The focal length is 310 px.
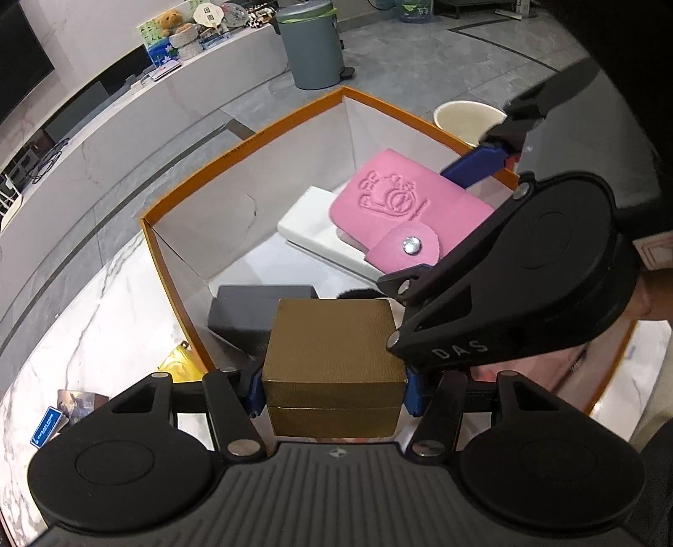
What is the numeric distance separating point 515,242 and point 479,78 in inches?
59.26

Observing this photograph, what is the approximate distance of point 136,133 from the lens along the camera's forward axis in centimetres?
105.9

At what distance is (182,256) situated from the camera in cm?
25.9

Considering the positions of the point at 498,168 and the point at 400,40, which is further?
the point at 400,40

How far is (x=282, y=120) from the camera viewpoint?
0.234 meters

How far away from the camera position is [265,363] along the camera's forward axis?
11.2cm

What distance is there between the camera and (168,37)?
0.944 meters

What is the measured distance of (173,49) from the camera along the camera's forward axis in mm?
1034

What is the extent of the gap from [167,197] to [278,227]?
0.360ft

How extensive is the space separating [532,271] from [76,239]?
1552 mm

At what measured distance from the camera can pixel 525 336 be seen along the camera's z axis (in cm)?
6.3

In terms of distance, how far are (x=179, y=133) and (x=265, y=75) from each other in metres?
0.505

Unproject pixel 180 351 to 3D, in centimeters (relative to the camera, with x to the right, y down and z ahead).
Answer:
(-13.6, 6.0, 24.4)

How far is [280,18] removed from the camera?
0.897 meters

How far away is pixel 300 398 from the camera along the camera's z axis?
0.362 feet

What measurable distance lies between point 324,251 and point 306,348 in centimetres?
16.6

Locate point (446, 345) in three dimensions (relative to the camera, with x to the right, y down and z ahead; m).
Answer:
(0.030, 0.017, 0.082)

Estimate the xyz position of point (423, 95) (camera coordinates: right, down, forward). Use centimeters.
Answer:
(34.1, -74.2, 105.9)

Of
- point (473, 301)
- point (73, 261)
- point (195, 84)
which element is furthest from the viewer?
point (195, 84)

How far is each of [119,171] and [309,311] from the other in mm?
1482

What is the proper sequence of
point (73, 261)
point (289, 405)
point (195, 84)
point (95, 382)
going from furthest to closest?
point (195, 84)
point (73, 261)
point (95, 382)
point (289, 405)

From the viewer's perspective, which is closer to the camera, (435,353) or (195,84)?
(435,353)

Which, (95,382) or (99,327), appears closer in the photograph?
(95,382)
